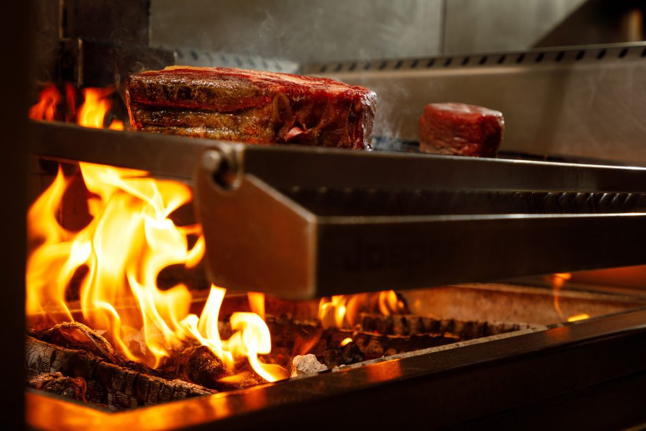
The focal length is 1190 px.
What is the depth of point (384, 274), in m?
0.827
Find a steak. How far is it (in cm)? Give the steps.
Position in the image: (252, 106)
Opposite edges: (126, 97), (372, 116)
Span in the image = sqrt((372 - 126)^2 + (116 - 97)^2) = 247 px
Real span: about 22.6 cm
Depth = focal length * real span / span in the image = 1190 * 22.6 / 247 = 108.9 cm
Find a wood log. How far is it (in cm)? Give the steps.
Position in the image: (106, 377)
Opposite edges: (25, 355), (215, 392)
Span in the image = sqrt((215 - 25)^2 + (392 - 355)^2) = 194 px
Real span: about 17.1 cm
Depth = focal length * real span / span in the image = 1190 * 17.1 / 194 = 104.9 cm
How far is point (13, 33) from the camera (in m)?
0.782
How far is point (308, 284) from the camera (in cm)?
78.6
